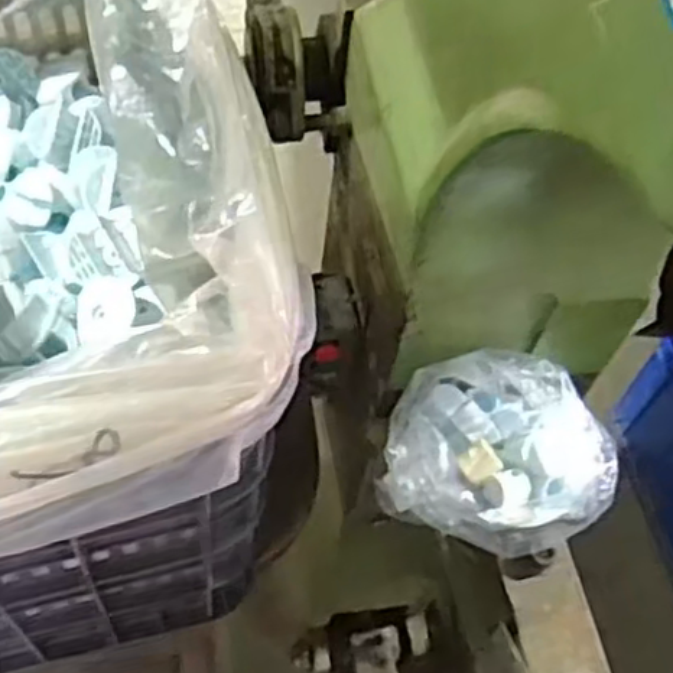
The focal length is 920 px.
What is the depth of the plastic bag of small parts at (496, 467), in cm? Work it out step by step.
Edge pixels: (383, 453), (618, 453)
Physical size ≈ 14.7 cm
Apparent size = 618 - 383 = 235 px
Distance = focal length · physical size / apparent size = 920 · 14.7 / 235 = 57.5 cm
